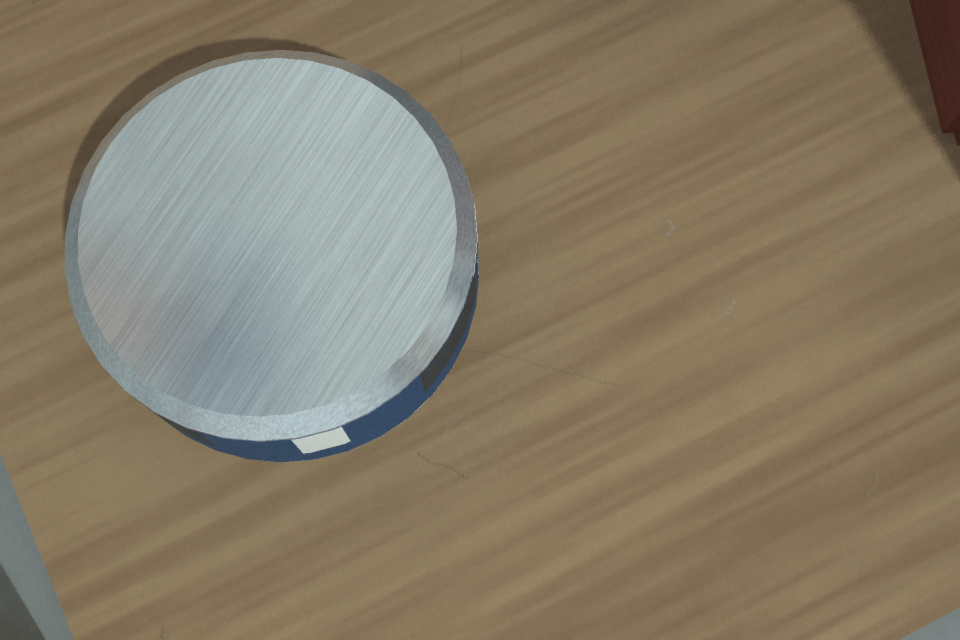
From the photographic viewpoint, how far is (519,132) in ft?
0.96

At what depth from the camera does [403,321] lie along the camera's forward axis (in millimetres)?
245

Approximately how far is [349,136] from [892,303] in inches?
5.05

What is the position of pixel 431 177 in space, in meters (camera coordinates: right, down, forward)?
(-0.010, -0.029, 0.253)

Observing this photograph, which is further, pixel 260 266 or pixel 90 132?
pixel 90 132

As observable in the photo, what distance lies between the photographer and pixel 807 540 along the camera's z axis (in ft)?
0.88

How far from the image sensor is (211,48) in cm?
30.1

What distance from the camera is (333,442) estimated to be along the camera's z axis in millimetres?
256

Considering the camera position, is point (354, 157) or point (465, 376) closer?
point (354, 157)

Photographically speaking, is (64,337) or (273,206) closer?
(273,206)

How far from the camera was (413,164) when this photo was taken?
0.834 ft

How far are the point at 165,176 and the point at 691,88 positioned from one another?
0.13 meters

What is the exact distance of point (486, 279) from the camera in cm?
28.4

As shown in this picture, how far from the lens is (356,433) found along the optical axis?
0.26 m

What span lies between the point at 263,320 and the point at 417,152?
0.05m

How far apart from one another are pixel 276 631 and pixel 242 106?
0.365 feet

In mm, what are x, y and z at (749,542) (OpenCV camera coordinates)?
(58, 48, 267)

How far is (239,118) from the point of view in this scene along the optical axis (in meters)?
0.26

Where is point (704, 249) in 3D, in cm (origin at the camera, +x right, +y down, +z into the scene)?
(5.2, -1.6, 28.6)

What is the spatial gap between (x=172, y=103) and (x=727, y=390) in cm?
13.5
